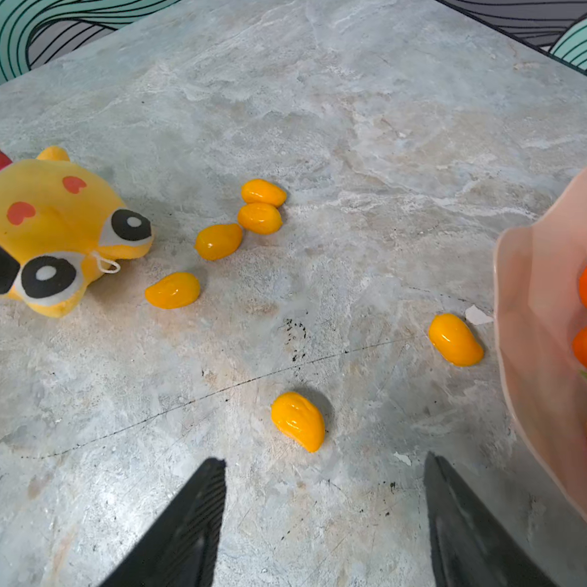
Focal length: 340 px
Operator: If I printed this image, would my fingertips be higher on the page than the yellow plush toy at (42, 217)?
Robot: no
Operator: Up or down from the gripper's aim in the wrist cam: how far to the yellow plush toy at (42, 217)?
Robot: up 21 mm
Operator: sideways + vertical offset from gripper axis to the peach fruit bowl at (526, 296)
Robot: right 140 mm, then down 24 mm
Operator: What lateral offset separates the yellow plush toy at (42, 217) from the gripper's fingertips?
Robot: left 181 mm
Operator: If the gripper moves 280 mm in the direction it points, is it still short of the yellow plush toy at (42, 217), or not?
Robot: no
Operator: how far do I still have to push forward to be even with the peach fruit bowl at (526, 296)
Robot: 137 mm
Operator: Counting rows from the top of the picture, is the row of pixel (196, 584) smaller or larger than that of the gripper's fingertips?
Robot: larger
